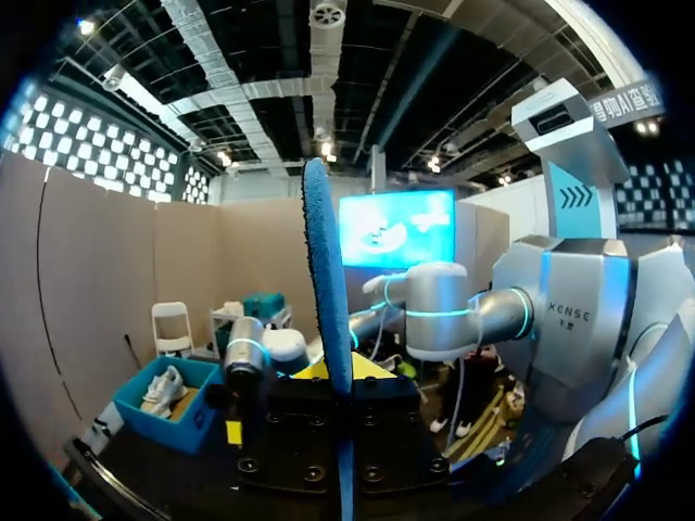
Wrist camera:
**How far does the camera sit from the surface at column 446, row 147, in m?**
5.42 m

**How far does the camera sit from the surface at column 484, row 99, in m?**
3.33 m

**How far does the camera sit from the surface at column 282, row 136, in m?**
5.82 m

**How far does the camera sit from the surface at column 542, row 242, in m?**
0.39 m

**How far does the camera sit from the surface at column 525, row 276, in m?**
0.42 m

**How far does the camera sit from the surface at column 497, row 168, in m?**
5.69 m

